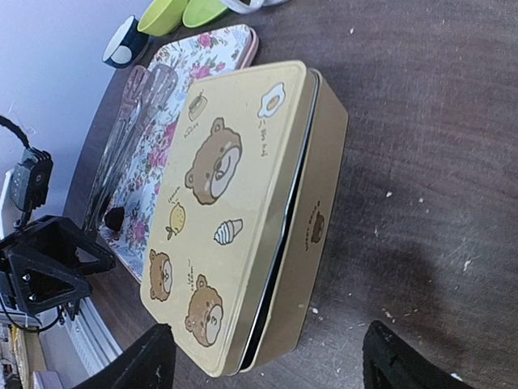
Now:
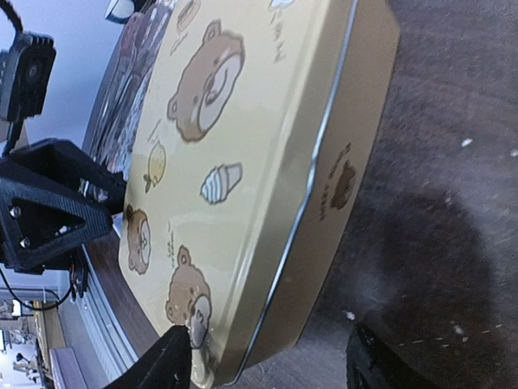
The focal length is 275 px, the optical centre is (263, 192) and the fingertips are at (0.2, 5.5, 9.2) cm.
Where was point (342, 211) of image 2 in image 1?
[318, 244]
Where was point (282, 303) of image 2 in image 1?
[284, 303]
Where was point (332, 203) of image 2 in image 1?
[311, 239]
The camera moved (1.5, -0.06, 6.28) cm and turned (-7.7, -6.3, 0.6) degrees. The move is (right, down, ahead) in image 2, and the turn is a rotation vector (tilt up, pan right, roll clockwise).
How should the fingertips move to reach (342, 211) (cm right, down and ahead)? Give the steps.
Match in image 1: (318, 244)
Lens distortion: small
With the camera's turn undone = (318, 244) rotated by (7.7, 6.3, -0.6) degrees = (350, 207)
Shift in x = 350 − 342 = 8 px, too small to triangulate
Estimated depth ≈ 11.1 cm
Right of the camera = (x − centre x) × depth / focal length = (342 − 263) × 11.1 / 275 = 3.2 cm
Down from the camera = (y − centre y) × depth / focal length = (211 − 192) × 11.1 / 275 = 0.8 cm
Offset = (right, down, depth) − fingertips = (3.2, 0.8, 11.1) − (0.2, 5.5, 9.2) = (3.0, -4.7, 1.9) cm
If I closed now, would that point be between the fingertips? no
